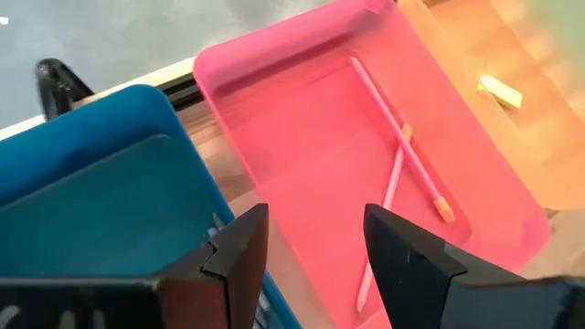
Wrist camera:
Exercise: find the lateral displacement from the fingertips to the yellow eraser seen at (x=508, y=96). Say it as you would aloud.
Right by twenty-three centimetres

Forward gap along the gripper's pointing direction between gripper tips and the yellow eraser seen at (x=508, y=96)? Say it as you would aloud.
Twenty-four centimetres

